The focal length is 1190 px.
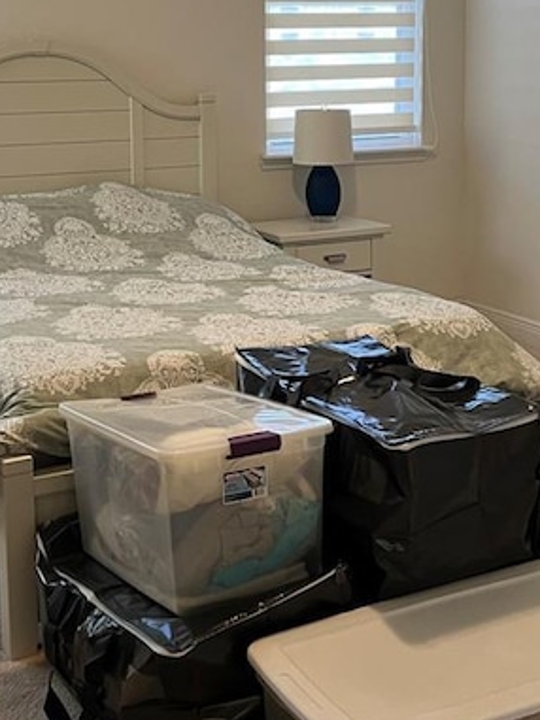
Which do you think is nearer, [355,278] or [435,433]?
[435,433]

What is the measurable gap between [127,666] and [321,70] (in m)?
3.49

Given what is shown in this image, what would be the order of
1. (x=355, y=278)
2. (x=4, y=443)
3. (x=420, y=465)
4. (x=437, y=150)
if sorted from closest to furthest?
1. (x=420, y=465)
2. (x=4, y=443)
3. (x=355, y=278)
4. (x=437, y=150)

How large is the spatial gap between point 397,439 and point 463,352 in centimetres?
113

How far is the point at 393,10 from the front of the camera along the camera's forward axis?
5297mm

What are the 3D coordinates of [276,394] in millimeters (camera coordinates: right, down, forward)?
(14, 71, 2619)

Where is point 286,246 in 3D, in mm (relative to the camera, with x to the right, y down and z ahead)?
(65, -459, 4798)

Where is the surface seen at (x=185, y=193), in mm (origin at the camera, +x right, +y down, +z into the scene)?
(-346, -682, 4837)

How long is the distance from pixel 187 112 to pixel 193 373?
2147 mm

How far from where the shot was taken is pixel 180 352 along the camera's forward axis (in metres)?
2.97

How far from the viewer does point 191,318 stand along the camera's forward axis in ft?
11.0

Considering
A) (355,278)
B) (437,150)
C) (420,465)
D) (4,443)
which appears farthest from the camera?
(437,150)

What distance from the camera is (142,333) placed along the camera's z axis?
3166 millimetres

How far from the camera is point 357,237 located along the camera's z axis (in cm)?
493

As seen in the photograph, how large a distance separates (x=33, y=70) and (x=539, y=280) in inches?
93.7

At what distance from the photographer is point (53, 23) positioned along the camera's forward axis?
4543 mm

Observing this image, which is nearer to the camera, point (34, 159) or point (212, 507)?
point (212, 507)

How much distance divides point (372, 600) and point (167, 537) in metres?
0.41

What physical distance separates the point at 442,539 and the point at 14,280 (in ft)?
6.56

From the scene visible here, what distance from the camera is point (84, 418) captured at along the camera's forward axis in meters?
2.47

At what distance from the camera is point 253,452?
2211 mm

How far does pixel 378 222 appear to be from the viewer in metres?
5.39

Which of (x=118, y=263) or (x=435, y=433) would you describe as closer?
(x=435, y=433)
